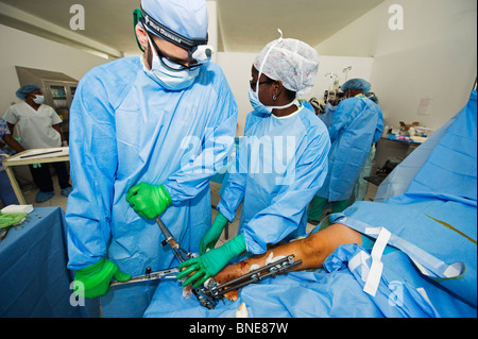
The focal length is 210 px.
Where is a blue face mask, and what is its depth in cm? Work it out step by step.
Location: (170, 74)
Edges: (151, 66), (191, 84)
Apparent size = sqrt((191 - 151)^2 + (84 - 66)^2) = 44 px
True size: about 12.4 cm
Distance = focal length * true size / apparent size = 210 * 12.4 / 44 = 59.2 cm
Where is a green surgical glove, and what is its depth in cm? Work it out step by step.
Location: (211, 261)
Edges: (177, 278), (244, 240)
Apparent size = sqrt((244 - 177)^2 + (278 - 240)^2) = 77 px
True size: about 22.9 cm
Distance = focal length * true size / apparent size = 210 * 22.9 / 77 = 62.5 cm
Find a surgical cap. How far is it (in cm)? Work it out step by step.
Location: (289, 64)
Edges: (262, 50), (314, 77)
Apparent size = sqrt((314 - 262)^2 + (77 - 50)^2) = 59 px
True size: about 19.5 cm
Distance = focal length * true size / apparent size = 210 * 19.5 / 59 = 69.4 cm
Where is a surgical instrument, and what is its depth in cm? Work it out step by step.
Location: (242, 281)
Edges: (198, 299), (301, 260)
Apparent size = sqrt((301 - 198)^2 + (299 - 260)^2) = 110 px
True size: about 29.9 cm
Distance = focal length * true size / apparent size = 210 * 29.9 / 110 = 57.1 cm
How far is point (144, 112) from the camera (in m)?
0.60
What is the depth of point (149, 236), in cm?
66.2
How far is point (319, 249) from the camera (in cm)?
68.4
